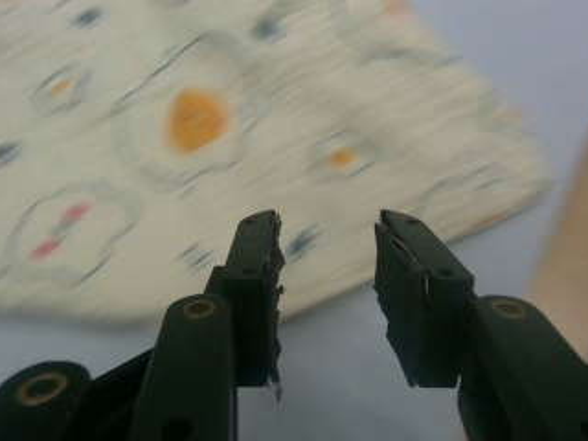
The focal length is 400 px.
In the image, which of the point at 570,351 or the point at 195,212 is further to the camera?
the point at 195,212

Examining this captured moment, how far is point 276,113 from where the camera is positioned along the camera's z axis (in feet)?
0.673

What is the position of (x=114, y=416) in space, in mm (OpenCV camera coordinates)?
(-27, 30, 61)

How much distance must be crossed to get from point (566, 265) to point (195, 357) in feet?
0.603

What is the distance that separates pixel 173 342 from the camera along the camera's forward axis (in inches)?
2.51

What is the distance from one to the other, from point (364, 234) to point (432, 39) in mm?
115

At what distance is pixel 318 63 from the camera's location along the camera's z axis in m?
0.213

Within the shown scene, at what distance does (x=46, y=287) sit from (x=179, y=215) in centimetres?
7.0

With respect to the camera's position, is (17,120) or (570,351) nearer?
(570,351)

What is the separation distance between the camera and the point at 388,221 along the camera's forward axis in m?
0.104

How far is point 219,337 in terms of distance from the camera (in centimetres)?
6.5

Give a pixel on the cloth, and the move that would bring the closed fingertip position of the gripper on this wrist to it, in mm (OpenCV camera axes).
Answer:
(180, 118), offset (-68, -60, 97)

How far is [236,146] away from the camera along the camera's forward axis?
20.1 centimetres

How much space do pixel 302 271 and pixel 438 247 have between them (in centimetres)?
9.7

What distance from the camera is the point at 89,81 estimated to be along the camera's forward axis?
0.732 feet

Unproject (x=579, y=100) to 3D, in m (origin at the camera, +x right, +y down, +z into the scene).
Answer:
(0.140, -0.059, 0.194)

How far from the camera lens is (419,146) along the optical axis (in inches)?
7.57

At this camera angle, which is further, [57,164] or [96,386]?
[57,164]
